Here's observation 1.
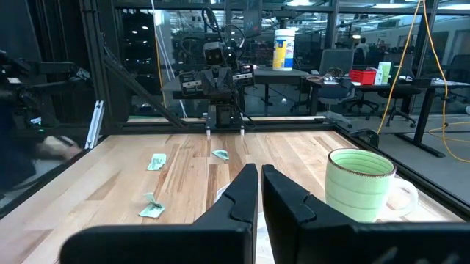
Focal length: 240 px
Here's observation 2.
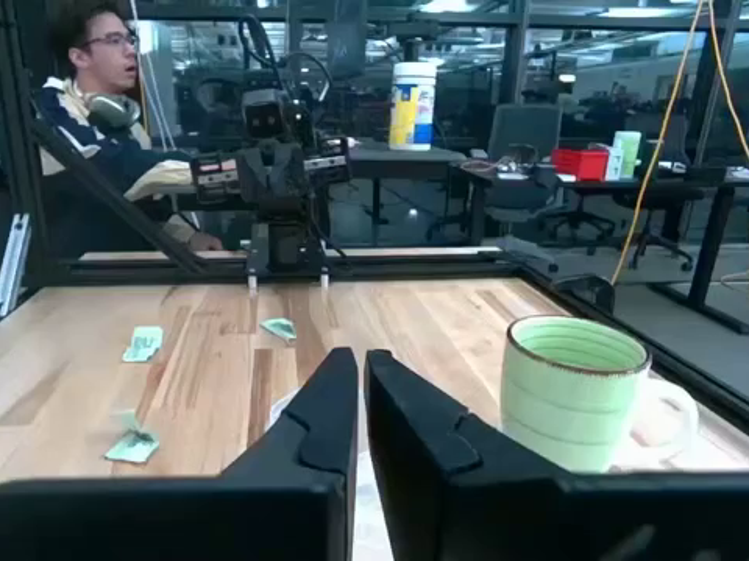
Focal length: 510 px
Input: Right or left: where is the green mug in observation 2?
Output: Right.
